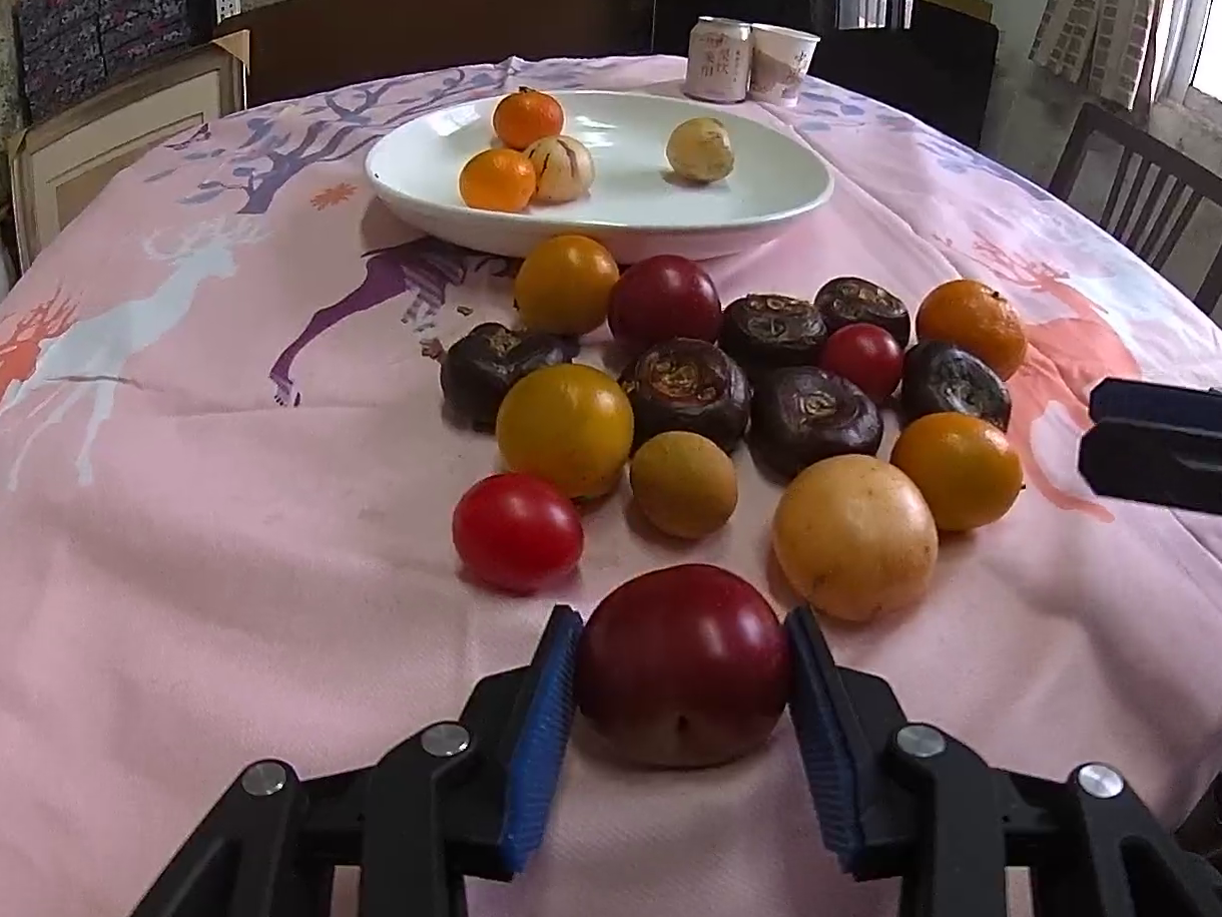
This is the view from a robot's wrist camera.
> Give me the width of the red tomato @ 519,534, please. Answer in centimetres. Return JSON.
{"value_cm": 2.9}
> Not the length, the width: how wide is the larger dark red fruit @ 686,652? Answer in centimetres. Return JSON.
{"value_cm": 3.8}
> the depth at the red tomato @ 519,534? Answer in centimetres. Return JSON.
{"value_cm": 13.3}
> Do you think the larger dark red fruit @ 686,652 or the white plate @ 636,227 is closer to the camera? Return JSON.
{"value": "larger dark red fruit"}
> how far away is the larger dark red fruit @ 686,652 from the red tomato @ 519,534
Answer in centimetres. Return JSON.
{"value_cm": 5.3}
